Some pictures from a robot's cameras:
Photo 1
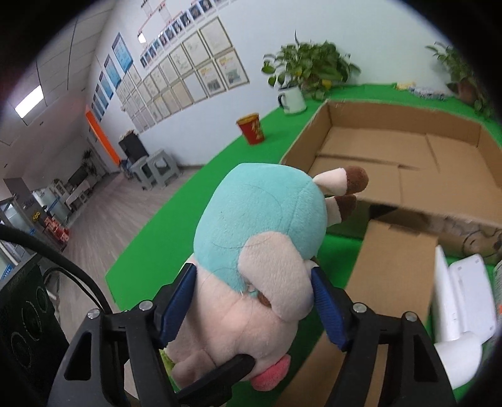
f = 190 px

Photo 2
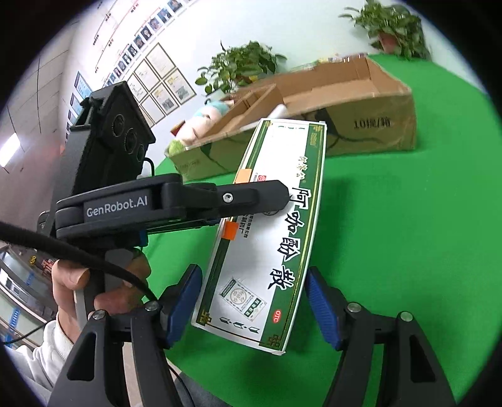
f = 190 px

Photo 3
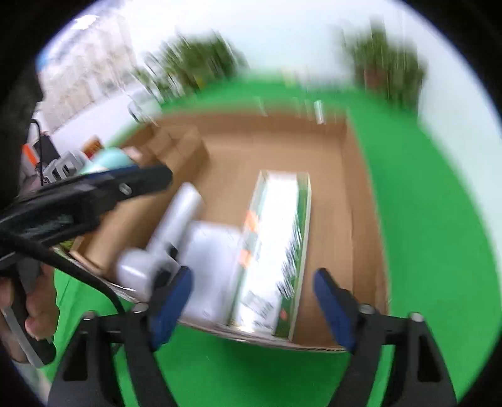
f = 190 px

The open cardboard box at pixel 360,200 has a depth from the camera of 156 mm.
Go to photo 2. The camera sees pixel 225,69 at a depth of 882 mm.
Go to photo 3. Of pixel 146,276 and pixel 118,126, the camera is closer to pixel 146,276.
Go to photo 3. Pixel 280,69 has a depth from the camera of 804 mm.
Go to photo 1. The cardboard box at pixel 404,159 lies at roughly 267 mm from the camera.
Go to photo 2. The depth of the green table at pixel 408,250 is 119 mm.
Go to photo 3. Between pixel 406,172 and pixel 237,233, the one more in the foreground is pixel 237,233.
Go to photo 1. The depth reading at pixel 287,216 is 105 mm.
